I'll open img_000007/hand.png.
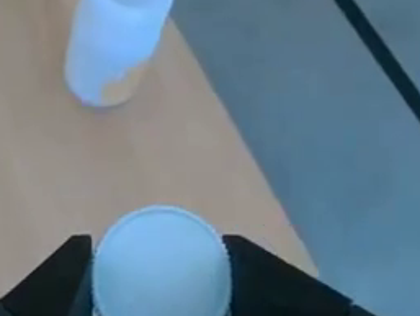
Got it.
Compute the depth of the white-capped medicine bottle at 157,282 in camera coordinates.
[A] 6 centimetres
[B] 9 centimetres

B

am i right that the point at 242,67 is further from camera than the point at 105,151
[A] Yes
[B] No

A

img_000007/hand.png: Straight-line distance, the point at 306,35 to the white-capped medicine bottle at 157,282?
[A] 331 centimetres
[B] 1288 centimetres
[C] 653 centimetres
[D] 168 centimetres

D

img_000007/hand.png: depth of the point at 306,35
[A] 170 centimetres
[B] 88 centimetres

A

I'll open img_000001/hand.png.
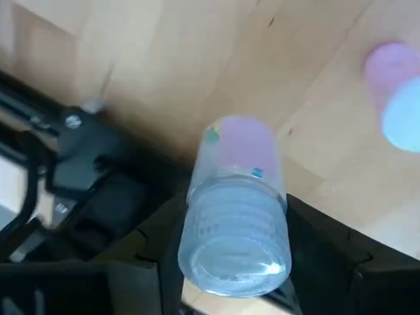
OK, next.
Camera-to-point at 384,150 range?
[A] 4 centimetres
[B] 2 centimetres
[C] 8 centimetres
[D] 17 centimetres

D

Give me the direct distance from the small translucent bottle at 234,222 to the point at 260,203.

1 centimetre

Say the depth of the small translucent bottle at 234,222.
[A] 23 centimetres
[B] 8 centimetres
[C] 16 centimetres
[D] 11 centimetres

B

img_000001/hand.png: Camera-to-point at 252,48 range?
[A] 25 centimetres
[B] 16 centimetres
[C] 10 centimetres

B

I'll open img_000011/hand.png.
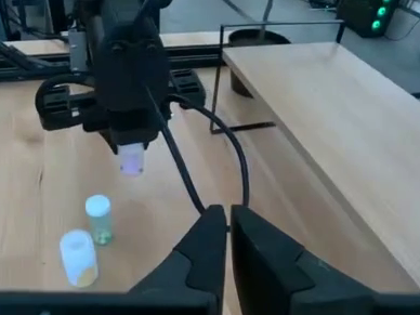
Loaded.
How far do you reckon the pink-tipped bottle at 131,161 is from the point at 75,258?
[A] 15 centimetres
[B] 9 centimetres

A

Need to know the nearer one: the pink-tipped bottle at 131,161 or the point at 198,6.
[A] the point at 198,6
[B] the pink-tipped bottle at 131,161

B

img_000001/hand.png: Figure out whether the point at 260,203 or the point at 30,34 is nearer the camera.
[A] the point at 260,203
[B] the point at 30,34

A

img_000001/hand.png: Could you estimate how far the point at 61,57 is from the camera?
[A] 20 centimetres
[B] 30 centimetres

A

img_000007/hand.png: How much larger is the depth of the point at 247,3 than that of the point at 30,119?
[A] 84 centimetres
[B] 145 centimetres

B

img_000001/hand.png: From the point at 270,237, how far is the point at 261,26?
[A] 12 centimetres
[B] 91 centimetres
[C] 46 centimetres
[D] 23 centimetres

A

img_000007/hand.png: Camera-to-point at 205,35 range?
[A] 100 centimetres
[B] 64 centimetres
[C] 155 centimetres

C

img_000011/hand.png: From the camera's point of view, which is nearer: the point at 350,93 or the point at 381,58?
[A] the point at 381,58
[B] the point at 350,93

B

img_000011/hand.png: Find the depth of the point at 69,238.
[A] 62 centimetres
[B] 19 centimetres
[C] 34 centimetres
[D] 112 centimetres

C

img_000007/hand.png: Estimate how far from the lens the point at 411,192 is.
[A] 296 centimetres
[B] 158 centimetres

B

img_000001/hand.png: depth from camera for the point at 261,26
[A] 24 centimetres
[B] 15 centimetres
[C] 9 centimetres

B

